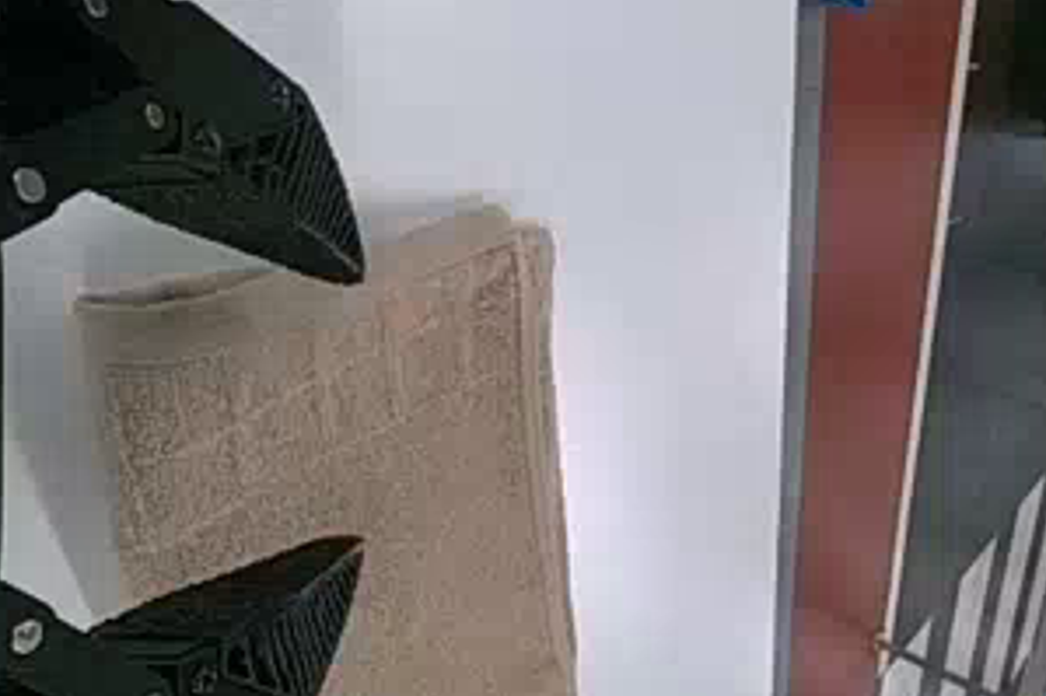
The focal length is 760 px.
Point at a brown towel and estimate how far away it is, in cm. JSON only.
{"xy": [323, 410], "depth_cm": 26.4}
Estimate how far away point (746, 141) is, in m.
0.397
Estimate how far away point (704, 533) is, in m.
0.472
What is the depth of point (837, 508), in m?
2.748
